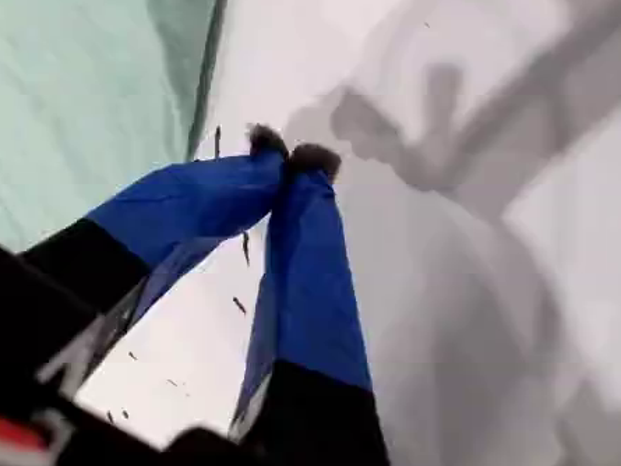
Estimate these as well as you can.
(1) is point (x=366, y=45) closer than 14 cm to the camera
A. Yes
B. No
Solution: B. No
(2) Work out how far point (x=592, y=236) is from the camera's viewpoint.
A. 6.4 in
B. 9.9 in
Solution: A. 6.4 in
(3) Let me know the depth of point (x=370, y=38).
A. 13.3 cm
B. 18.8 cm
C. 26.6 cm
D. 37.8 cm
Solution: B. 18.8 cm
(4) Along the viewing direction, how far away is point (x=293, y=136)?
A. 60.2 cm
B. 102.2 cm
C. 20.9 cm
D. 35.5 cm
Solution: C. 20.9 cm
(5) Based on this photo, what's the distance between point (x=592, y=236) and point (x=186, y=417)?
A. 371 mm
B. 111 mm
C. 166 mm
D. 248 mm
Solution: C. 166 mm
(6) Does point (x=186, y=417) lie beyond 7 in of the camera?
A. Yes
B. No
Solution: A. Yes
